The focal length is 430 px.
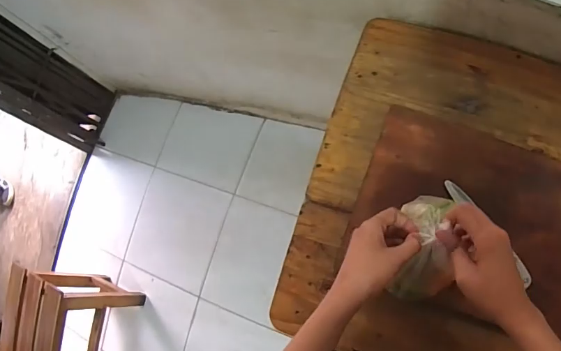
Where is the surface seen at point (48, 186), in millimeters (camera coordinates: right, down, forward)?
(-1325, -1, 2182)

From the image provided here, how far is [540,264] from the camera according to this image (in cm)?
56.8

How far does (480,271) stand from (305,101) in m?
1.089

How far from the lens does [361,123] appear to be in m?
0.724

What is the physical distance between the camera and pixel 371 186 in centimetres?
67.6

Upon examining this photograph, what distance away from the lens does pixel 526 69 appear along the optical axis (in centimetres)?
66.5

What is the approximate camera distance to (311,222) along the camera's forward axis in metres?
0.717

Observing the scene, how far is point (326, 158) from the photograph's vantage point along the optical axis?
28.76 inches

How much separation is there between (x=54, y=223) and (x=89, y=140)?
498mm

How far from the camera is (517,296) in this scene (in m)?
0.377

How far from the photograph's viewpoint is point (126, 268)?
1.777m

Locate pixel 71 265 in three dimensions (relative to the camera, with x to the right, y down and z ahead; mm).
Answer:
(-1030, 372, 1869)

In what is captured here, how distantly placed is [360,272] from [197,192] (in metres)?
1.369

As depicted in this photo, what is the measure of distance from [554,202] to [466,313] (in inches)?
9.19

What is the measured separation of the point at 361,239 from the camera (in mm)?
460

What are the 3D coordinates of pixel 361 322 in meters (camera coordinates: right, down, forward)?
(0.124, 0.234, 0.646)
